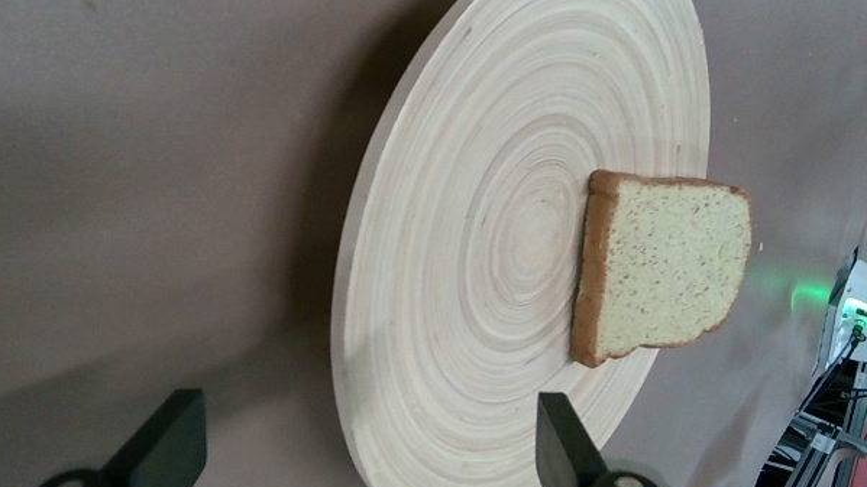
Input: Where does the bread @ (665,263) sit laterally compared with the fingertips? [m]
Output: 0.167 m to the right.
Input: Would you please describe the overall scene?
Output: A slice of bread rests on a round, pale wooden board or plate with concentric rings, extending past its edge. The board lies on a plain greyish-brown surface, with two dark gripper fingers visible at the bottom of the view. At the right edge there is some equipment with cables and a green glow.
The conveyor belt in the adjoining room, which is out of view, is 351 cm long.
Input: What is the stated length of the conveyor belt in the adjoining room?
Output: 351 cm
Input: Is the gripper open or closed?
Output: Open
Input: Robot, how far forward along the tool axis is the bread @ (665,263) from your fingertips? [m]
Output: The bread @ (665,263): 0.178 m.
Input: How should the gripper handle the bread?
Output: It should grasp the slice gently by its crusts to avoid crushing the soft interior.
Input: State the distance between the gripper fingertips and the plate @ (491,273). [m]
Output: It measures 0.128 m.
